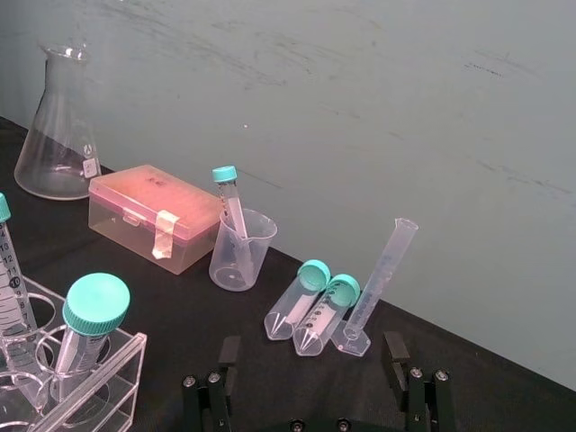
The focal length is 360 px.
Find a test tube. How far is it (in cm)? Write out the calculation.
Position in the image: (291, 308)
Edges: (269, 339), (323, 263)
Size in pixels = sqrt((323 - 269)**2 + (339 - 263)**2) = 93 px
Real size ~ 8.4 cm
Distance = focal length * real size / size in pixels = 360 * 8.4 / 93 = 32.5 cm
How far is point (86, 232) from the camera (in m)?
0.35
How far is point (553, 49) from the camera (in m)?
0.49
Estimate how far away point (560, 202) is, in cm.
54.5
